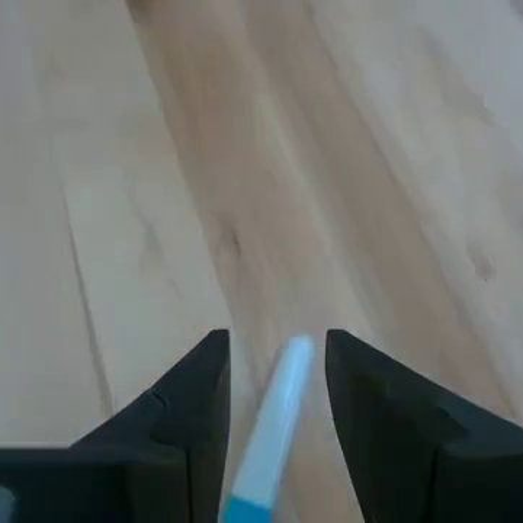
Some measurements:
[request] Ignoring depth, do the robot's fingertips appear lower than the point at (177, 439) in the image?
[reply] no
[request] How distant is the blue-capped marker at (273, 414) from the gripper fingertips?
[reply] roughly 1.6 inches
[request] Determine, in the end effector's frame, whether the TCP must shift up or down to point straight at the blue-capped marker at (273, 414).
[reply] down
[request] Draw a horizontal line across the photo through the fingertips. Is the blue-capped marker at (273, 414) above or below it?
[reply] below
